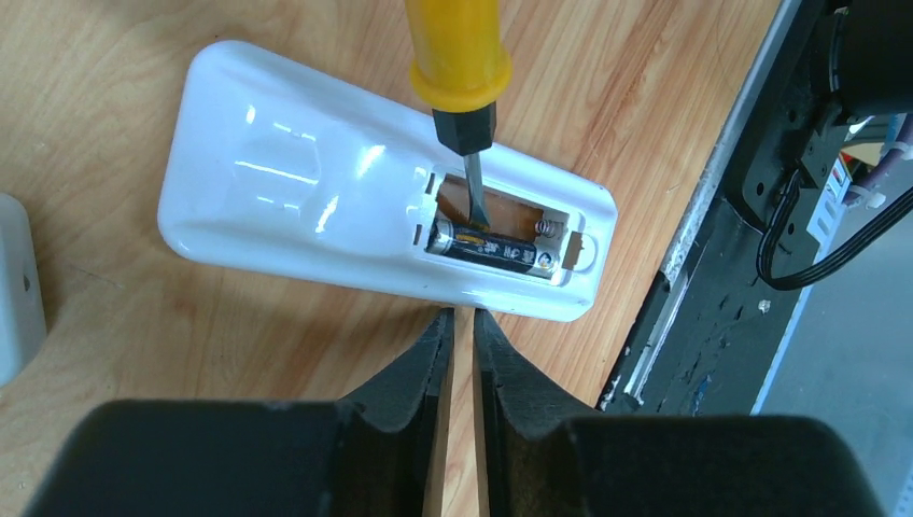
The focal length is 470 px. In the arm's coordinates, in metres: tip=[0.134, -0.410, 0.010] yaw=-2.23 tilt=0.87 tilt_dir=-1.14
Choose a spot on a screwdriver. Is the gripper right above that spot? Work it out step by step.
Screwdriver: pixel (461, 65)
Going straight down, the gripper lands at: (453, 313)
Gap right in the picture: about -0.033 m
Gap up in the picture: about 0.059 m
Picture right, in the arm's axes = (cos(yaw), sin(yaw)) = (cos(-2.23), sin(-2.23)) = (-0.612, -0.790)
Picture up, in the arm's axes = (-sin(yaw), cos(yaw)) = (0.790, -0.612)
Move = gap right * picture right + gap up * picture up = -0.033 * (-0.612, -0.790) + 0.059 * (0.790, -0.612) = (0.067, -0.010) m
Goal = tip + move = (0.134, -0.410) + (0.067, -0.010) = (0.201, -0.420) m
Distance to move = sqrt(0.067^2 + (-0.010)^2) = 0.068 m
Lined up (within 0.02 m)? 0.068 >= 0.02, so no
